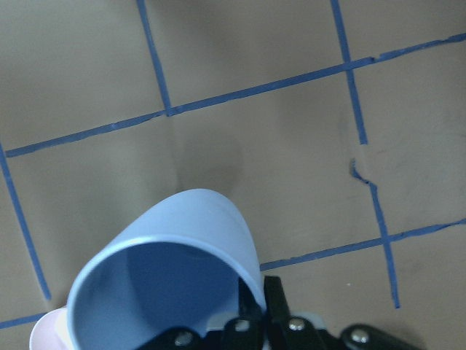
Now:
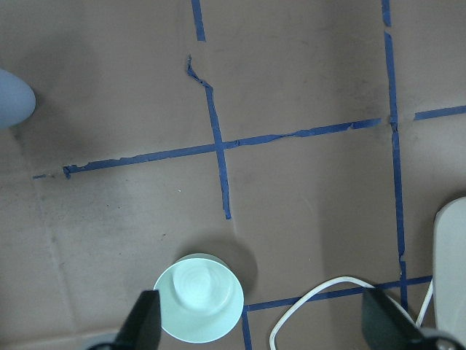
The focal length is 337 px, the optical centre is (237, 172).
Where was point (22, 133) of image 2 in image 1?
hidden
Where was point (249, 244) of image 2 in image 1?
[419, 332]
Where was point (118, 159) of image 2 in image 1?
[288, 259]
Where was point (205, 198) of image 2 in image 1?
[374, 290]
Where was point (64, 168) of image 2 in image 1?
hidden
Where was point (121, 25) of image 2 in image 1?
[289, 138]
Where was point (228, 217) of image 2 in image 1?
[398, 306]
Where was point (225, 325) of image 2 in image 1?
out of view
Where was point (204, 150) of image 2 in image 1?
[371, 244]
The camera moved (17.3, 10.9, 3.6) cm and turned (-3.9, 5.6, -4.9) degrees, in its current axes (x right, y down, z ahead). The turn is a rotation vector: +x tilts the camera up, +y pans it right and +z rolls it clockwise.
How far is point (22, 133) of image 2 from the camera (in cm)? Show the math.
Same point in image 1: hidden, so can't triangulate
Estimated depth ≈ 43.3 cm
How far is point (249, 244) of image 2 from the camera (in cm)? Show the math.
Same point in image 1: (419, 332)
Lens distortion: small
With the camera's turn undone = (419, 332) rotated by (3.9, -5.6, 4.9) degrees = (362, 311)
Disparity in x = 362 − 249 = 113 px
Pixels from centre = 362 − 237 = 125 px
Depth = (focal length × move right − pixels from centre × move ahead) / disparity = (337 × 17.3 − 125 × 3.6) / 113 = (5830.1 − 450) / 113 = 5380.1 / 113 = 47.6 cm
